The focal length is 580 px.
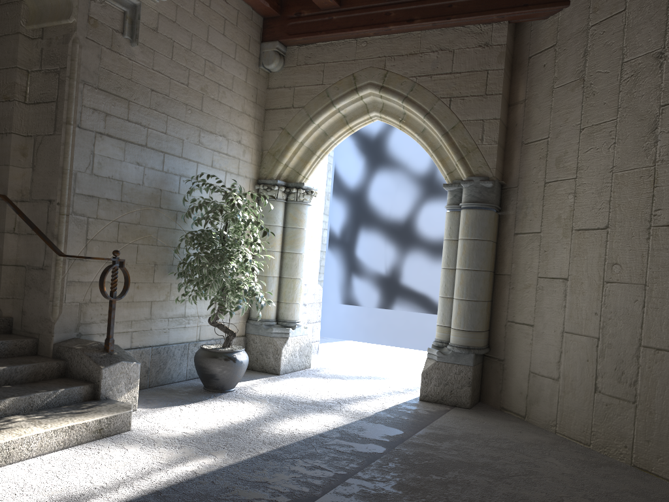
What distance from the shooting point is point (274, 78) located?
17.2ft

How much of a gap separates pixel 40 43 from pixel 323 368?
3.55 m

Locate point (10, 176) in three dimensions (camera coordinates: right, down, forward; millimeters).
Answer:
(-2003, -629, 3574)

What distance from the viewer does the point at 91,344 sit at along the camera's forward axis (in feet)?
11.4

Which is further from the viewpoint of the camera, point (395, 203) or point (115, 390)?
point (395, 203)

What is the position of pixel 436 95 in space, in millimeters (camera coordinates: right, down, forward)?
(805, -1448, 4585)

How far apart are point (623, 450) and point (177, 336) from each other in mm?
3145

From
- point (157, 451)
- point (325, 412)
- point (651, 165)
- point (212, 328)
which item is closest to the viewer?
point (157, 451)

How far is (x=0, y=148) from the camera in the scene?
361 cm

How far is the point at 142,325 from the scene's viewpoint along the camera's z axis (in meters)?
4.14

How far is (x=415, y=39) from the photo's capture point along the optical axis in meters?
4.67

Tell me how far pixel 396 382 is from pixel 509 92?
2636 millimetres

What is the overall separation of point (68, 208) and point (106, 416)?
4.35ft

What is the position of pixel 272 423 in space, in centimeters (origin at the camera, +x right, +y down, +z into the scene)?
(-38, 89, 354)

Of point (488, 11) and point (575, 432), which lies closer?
point (575, 432)

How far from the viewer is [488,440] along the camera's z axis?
3.57 m

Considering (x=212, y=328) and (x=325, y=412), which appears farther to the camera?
(x=212, y=328)

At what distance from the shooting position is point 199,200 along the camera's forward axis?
172 inches

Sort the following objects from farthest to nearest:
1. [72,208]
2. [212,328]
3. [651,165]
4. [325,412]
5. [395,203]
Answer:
[395,203] → [212,328] → [325,412] → [72,208] → [651,165]

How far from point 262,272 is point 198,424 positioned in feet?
6.72

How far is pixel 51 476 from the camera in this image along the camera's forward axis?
245 cm

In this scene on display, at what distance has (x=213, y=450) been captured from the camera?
295 cm

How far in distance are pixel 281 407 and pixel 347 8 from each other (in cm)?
326
